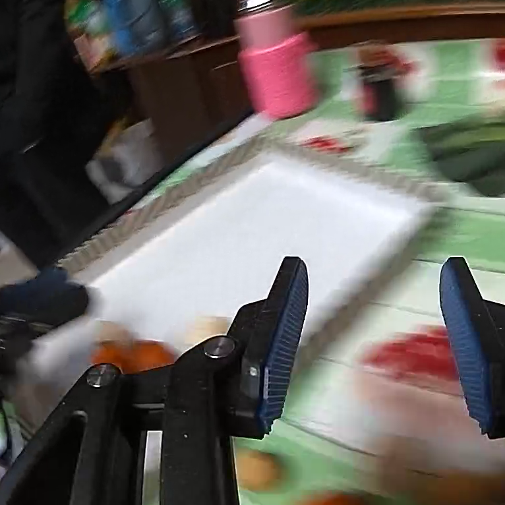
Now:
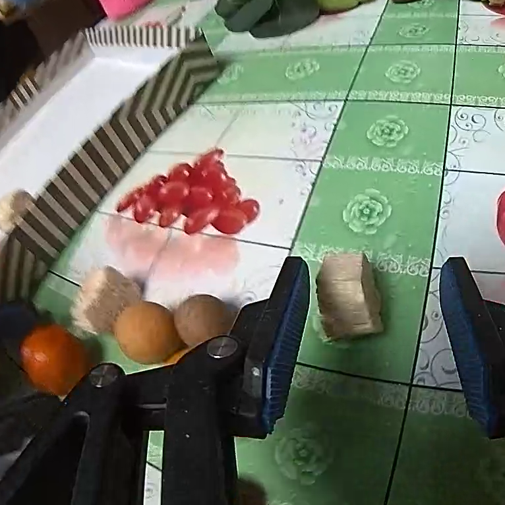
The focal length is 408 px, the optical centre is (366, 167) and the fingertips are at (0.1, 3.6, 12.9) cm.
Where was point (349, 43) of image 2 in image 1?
out of view
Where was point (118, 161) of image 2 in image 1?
[356, 312]
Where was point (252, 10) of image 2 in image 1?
[463, 164]
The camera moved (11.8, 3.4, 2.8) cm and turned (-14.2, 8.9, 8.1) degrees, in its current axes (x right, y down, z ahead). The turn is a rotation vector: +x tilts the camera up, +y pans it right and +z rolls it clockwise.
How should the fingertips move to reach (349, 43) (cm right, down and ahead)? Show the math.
Same point in image 1: out of view, so can't triangulate
Depth by eye ≈ 27.4 cm
Right of the camera ≈ -1.2 cm
Down from the camera ≈ -8.6 cm
Offset = (right, down, depth) - fingertips = (-1.2, -8.6, 27.4) - (0.1, 3.6, 12.9) = (-1.3, -12.2, 14.5) cm
Would closing now pinch that exact spot? no
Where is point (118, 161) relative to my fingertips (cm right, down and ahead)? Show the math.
Same point in image 1: (356, 312)
Lens distortion: too large to triangulate
Depth by eye ≈ 22.0 cm
Right of the camera ≈ -15.5 cm
Down from the camera ≈ -0.3 cm
Offset = (right, down, depth) - fingertips = (-15.5, -0.3, 22.0) - (0.1, 3.6, 12.9) = (-15.6, -3.9, 9.1) cm
Would closing now pinch that exact spot? no
